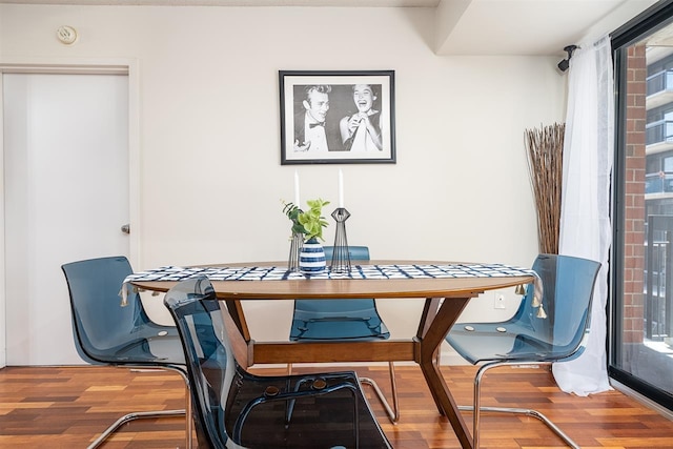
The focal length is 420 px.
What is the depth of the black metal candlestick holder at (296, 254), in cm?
186.6
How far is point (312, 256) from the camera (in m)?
1.70
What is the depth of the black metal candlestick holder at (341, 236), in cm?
178.6
